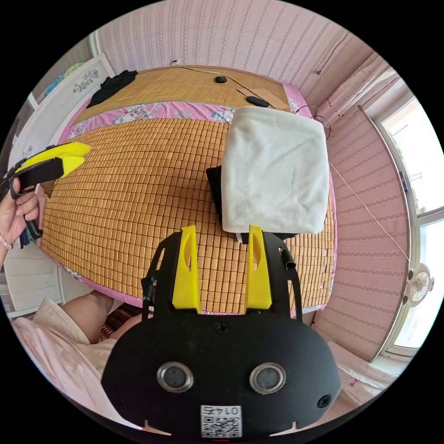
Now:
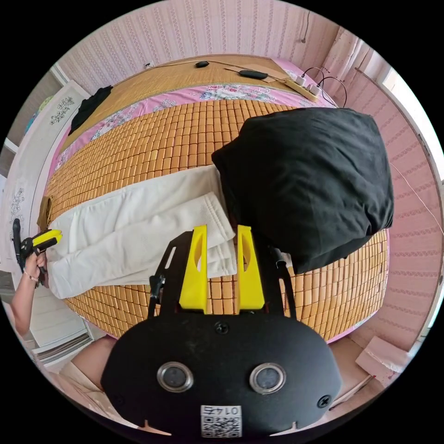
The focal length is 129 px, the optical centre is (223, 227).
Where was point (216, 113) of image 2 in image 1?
[219, 134]
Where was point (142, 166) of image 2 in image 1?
[159, 161]
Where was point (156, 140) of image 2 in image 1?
[172, 145]
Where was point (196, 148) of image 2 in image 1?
[200, 159]
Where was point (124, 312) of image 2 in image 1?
[123, 264]
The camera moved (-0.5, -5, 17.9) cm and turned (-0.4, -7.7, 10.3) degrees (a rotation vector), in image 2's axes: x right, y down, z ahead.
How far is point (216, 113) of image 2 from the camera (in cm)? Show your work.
Same point in image 1: (219, 134)
Lens distortion: too large to triangulate
Estimated depth ≈ 33.2 cm
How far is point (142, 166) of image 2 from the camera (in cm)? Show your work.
Same point in image 1: (159, 161)
Lens distortion: too large to triangulate
Estimated depth ≈ 31.7 cm
